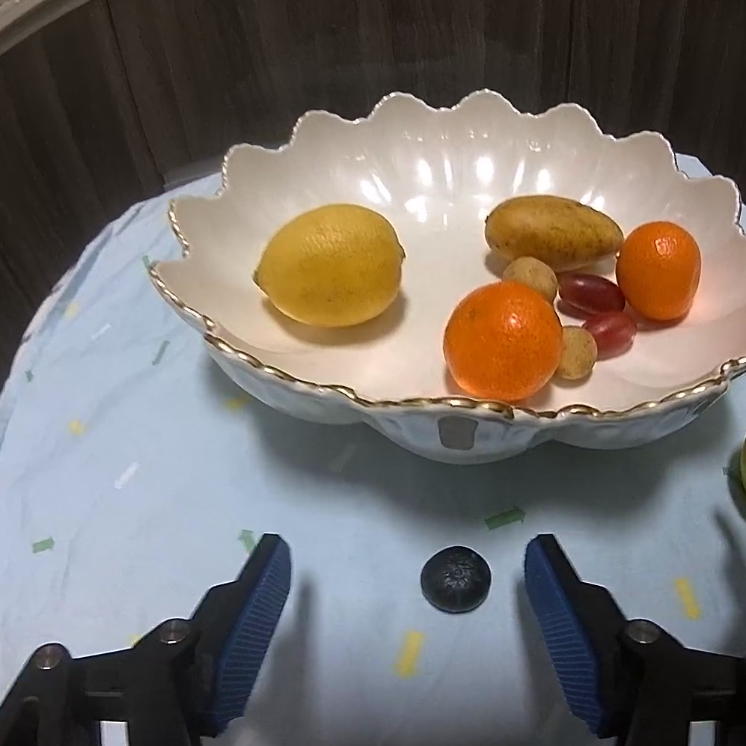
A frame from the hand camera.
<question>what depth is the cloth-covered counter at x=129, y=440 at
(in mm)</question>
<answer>180</answer>
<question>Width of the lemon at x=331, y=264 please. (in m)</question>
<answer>0.059</answer>
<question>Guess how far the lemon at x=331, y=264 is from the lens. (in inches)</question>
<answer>6.6</answer>
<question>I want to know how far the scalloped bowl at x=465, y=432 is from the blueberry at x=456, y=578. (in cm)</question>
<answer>5.2</answer>
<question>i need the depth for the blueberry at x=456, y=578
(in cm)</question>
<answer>13.3</answer>
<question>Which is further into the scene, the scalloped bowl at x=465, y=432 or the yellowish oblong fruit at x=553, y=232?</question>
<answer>yellowish oblong fruit</answer>
